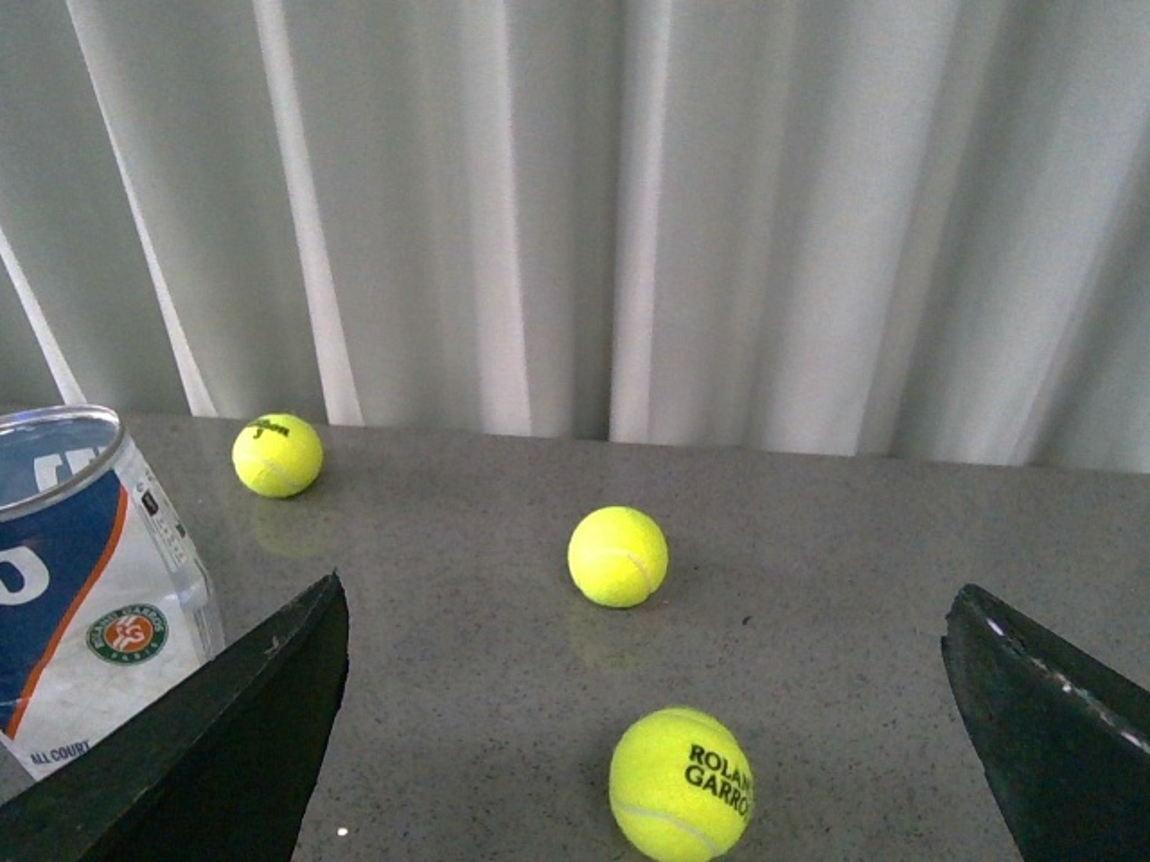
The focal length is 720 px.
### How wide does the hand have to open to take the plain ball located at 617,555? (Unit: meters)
0.067 m.

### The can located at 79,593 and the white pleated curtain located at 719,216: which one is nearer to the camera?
The can.

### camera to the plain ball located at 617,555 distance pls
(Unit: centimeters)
46.6 cm.

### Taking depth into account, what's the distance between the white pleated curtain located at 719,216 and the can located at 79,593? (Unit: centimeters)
50.9 cm.

